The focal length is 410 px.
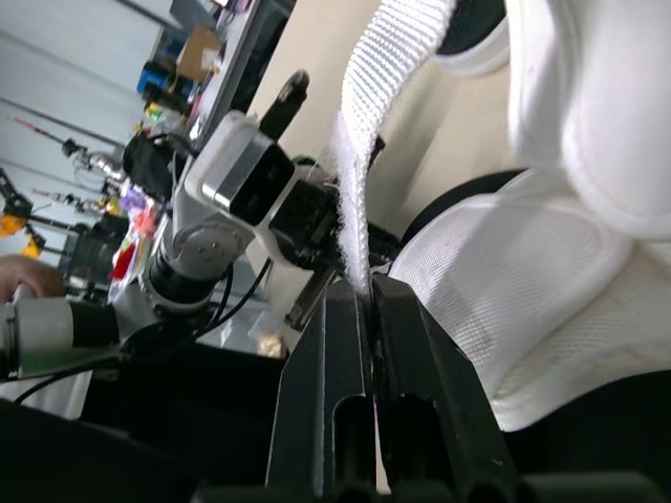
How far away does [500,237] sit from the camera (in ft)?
0.491

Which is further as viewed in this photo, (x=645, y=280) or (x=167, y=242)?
(x=167, y=242)

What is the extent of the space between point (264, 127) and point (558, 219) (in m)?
0.142

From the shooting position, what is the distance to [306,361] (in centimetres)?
6.8

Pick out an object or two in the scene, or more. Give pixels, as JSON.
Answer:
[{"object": "white strap", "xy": [362, 200]}]

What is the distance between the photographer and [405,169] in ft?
0.931

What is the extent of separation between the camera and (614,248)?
0.405ft

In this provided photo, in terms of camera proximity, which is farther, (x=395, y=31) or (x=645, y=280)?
(x=645, y=280)

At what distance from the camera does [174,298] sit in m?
0.348

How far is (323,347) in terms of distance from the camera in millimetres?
69

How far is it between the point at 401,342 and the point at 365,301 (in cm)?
1.7

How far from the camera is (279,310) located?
37.1cm

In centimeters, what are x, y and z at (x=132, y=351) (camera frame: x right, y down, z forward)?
(-18.3, 8.9, 36.1)

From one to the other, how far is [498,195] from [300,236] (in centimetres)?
10.4

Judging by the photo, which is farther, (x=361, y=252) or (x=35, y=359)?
(x=35, y=359)

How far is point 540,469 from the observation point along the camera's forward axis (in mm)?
146

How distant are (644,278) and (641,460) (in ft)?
0.186

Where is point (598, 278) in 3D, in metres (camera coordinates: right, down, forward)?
(0.080, 0.008, 0.125)
